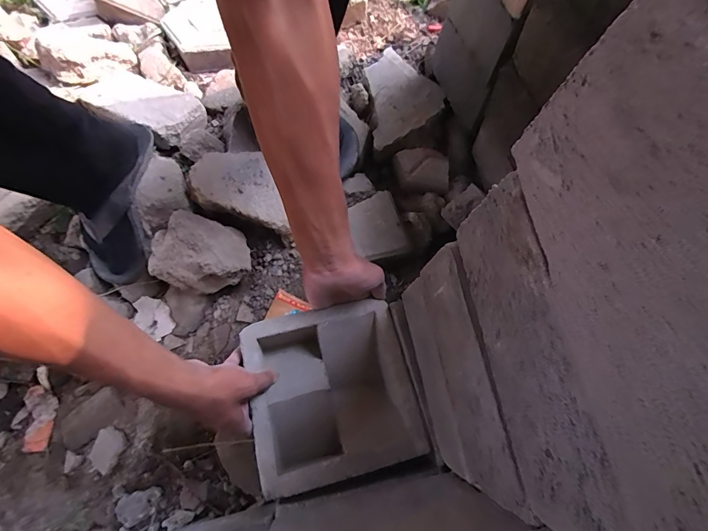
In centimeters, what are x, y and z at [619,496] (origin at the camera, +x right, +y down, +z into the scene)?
(11.3, 9.8, 16.0)

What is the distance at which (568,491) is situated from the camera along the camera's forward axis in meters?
0.198

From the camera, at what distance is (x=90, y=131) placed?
1.696 ft

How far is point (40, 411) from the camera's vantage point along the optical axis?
563 mm

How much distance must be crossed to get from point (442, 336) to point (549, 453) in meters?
0.144

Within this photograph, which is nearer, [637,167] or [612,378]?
[637,167]

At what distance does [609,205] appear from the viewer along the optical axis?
5.40 inches

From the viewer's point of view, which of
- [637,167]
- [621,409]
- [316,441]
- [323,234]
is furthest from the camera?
[316,441]

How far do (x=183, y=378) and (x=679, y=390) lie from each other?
1.176 ft

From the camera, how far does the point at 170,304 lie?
598 millimetres

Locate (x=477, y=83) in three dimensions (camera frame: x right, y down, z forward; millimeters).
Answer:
(196, -288, 596)

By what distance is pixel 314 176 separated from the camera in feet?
1.143

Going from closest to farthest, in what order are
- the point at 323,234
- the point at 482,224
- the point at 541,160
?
the point at 541,160
the point at 482,224
the point at 323,234

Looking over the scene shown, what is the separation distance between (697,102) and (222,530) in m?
0.524

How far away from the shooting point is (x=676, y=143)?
10.9cm

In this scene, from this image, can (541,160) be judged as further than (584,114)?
Yes

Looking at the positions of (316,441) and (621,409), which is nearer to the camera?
(621,409)

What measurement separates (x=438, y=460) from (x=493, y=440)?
187 millimetres

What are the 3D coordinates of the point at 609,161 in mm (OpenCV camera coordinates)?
(92, -37, 134)

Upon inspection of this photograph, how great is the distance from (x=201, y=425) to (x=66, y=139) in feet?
1.308

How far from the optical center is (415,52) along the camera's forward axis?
815 mm

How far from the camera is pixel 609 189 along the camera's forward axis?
13.6cm

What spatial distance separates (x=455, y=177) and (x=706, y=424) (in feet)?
1.953
